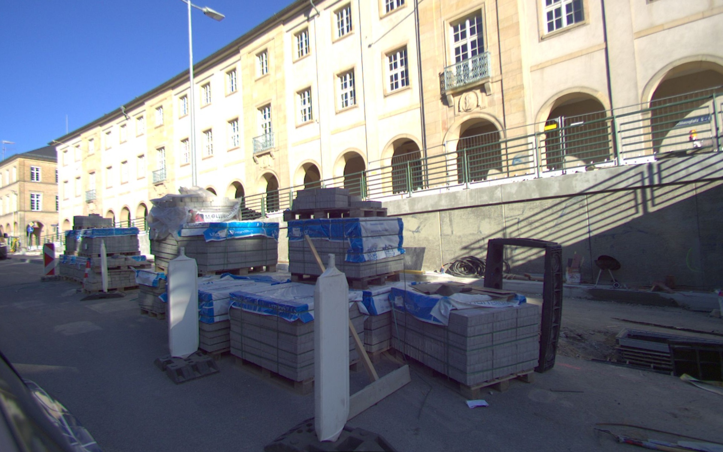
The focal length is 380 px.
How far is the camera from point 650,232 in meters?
8.31

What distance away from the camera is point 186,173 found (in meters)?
31.1

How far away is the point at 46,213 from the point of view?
54994mm

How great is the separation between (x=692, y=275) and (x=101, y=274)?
1282 cm

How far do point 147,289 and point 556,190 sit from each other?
420 inches

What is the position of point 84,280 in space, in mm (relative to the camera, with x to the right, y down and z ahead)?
(-6995, 1400, 9672)

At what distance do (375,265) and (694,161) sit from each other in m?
7.82

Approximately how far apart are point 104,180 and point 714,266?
47.0 m

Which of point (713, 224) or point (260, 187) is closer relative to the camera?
point (713, 224)

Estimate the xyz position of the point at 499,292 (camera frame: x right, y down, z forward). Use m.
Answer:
(3.60, 1.63, 9.41)

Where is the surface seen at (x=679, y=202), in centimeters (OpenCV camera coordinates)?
(688, -46, 800)

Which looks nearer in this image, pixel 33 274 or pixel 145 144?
pixel 33 274

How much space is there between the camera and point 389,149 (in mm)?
19295

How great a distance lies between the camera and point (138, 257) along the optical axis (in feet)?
35.1

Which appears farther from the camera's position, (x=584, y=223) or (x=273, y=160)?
(x=273, y=160)

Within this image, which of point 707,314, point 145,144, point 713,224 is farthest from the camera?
point 145,144

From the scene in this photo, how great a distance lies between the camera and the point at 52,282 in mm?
11742

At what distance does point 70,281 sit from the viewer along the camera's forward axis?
11505mm

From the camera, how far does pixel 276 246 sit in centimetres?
591

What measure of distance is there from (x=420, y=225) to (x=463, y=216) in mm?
1431

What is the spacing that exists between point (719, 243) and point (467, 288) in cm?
512

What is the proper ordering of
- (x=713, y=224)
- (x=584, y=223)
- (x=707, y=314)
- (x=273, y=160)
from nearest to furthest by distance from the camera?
(x=707, y=314)
(x=713, y=224)
(x=584, y=223)
(x=273, y=160)

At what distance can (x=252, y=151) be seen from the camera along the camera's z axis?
25.6 metres
